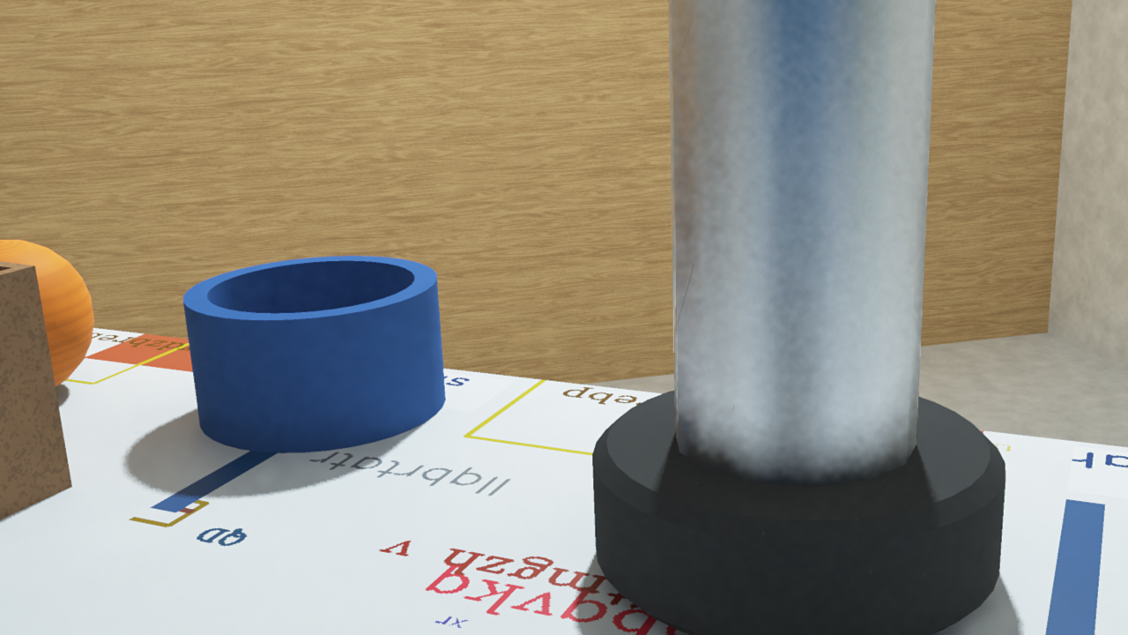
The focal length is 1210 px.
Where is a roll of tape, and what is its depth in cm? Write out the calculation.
Location: (315, 354)
Endpoints: (191, 364), (440, 344)
Size in the image = sqrt((440 - 191)**2 + (364 - 344)**2) = 250 px
Actual size ~ 8.9 cm
Distance from the camera = focal length * actual size / size in the image = 1210 * 8.9 / 250 = 43.1 cm
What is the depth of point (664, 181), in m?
3.218
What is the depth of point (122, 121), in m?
2.890
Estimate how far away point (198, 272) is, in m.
3.022
